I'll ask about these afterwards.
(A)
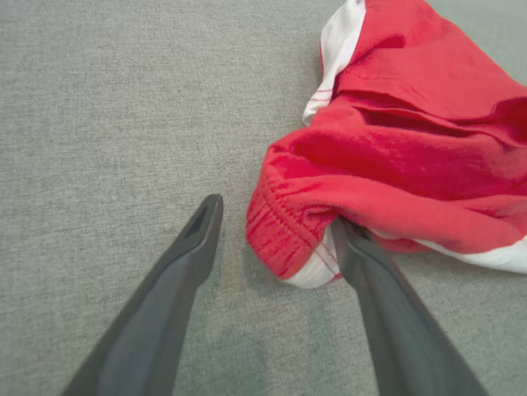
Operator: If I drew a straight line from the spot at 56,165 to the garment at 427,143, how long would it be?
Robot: 169 mm
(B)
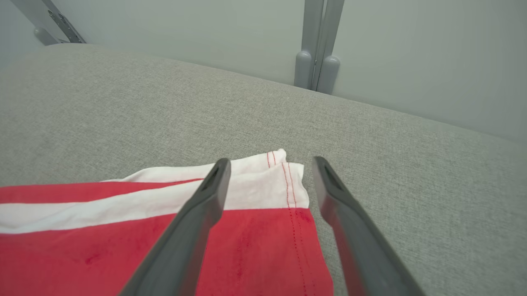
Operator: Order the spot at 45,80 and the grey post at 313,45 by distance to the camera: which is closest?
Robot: the spot at 45,80
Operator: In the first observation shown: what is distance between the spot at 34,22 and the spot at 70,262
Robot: 163 mm
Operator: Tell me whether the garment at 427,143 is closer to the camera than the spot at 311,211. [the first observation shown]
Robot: nope
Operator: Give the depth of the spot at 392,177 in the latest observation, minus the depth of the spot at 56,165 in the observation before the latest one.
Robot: 60 mm
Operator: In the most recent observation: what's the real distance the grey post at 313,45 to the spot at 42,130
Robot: 506 mm
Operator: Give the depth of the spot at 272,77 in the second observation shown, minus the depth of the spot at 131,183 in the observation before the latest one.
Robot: 472 mm
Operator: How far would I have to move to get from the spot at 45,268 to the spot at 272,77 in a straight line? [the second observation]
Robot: 580 mm
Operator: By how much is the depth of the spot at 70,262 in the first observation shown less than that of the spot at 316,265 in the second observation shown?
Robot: 22 mm
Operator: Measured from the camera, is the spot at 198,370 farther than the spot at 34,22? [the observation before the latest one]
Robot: nope
